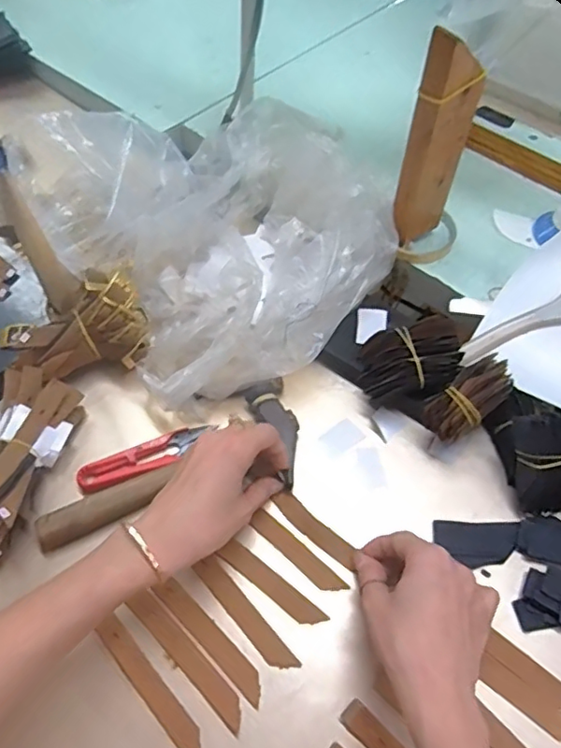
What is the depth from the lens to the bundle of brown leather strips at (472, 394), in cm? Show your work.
Edges: (432, 433), (506, 362)
Physical span parallel to the image plane ≈ 8.2 cm
Apparent span = √((506 − 432)² + (433 − 362)²) = 103 px
Focal length ≈ 580 px
Depth = focal length × physical span / apparent span = 580 × 8.2 / 103 = 46.2 cm
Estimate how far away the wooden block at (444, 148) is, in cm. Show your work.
Edges: (454, 35), (406, 244)
Physical span parallel to the image plane ≈ 18.8 cm
Apparent span = √((454 − 406)² + (244 − 35)²) = 214 px
Depth = focal length × physical span / apparent span = 580 × 18.8 / 214 = 51.0 cm
